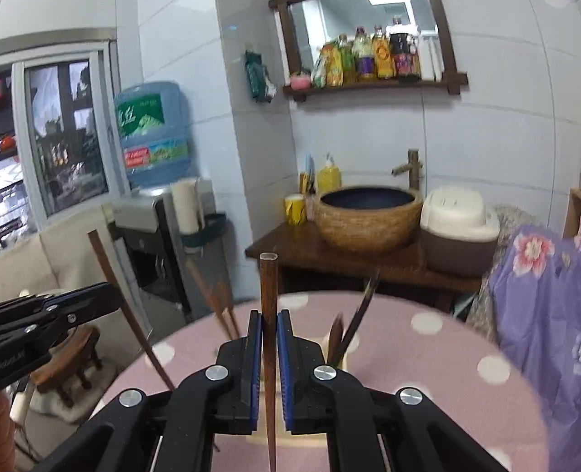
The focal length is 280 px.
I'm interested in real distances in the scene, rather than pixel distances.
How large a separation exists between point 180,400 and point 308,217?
1.16 m

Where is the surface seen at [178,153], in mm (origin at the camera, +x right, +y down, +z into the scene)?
(-397, -300, 918)

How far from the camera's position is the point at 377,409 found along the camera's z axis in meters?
0.06

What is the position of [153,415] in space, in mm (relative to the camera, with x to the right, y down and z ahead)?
(-36, 48, 56)

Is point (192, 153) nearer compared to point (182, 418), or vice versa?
point (182, 418)

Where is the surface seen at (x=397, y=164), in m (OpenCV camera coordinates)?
(0.442, -0.296, 1.068)

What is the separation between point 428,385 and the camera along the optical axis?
377mm

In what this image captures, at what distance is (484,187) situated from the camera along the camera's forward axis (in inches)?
35.94

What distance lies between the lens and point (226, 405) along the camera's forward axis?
6.4 centimetres

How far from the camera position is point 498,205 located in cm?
89.8

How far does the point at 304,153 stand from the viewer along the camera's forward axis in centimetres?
124.6

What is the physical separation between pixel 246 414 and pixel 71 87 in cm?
136.5

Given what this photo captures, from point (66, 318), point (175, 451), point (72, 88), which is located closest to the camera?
point (175, 451)

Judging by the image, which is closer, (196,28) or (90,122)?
(196,28)

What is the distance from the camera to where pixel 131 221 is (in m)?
0.91

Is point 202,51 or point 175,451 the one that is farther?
point 202,51

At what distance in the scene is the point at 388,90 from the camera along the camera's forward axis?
0.96m

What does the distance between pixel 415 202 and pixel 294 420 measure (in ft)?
2.83

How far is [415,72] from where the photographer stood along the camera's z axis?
0.79m

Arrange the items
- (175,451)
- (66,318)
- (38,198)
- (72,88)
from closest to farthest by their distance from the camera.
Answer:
1. (175,451)
2. (66,318)
3. (38,198)
4. (72,88)

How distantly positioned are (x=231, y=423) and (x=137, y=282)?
4.013ft

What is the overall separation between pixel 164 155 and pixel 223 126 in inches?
9.11

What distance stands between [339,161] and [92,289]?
1155mm
